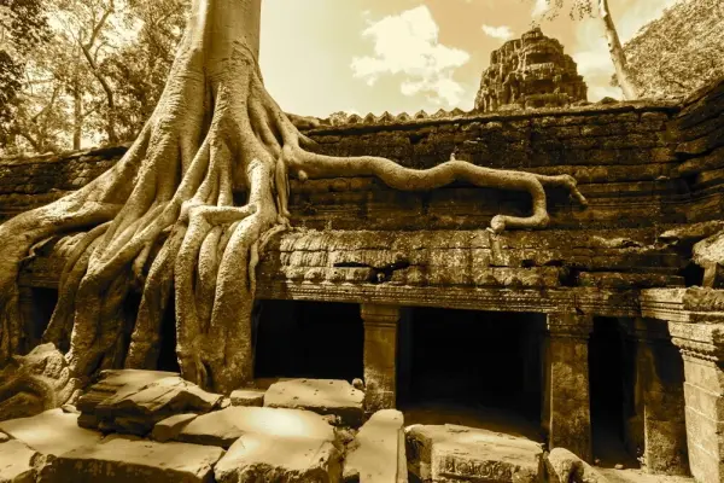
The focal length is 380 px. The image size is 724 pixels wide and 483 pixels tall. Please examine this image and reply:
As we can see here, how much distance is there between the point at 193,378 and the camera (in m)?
3.32

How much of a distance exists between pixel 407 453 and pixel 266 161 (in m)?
3.64

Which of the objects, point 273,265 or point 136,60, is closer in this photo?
point 273,265

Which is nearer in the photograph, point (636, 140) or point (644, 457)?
point (644, 457)

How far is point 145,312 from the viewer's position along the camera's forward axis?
3666 mm

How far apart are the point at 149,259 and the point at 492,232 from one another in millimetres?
3581

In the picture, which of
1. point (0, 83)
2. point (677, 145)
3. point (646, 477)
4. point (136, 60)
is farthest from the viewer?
point (136, 60)

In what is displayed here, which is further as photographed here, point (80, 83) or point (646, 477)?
point (80, 83)

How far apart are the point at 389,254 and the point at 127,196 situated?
12.5ft

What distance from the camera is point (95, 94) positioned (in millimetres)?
11781

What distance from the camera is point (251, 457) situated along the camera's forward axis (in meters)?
1.63

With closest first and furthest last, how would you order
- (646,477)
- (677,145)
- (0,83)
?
1. (646,477)
2. (677,145)
3. (0,83)

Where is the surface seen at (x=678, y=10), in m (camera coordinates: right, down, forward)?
(8.34, -6.09, 9.94)

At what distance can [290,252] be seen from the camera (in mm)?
3812

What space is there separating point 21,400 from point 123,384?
1.80 metres

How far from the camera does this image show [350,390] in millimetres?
2672

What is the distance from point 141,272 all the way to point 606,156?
568 centimetres

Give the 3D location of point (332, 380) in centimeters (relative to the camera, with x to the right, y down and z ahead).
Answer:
(-23, 107, 291)

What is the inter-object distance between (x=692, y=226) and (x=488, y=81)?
1010cm

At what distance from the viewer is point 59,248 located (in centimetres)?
441

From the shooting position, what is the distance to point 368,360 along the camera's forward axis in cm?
351

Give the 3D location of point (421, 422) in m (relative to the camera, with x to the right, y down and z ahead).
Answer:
(0.59, 1.78, 3.72)

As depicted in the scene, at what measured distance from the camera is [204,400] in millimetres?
2295
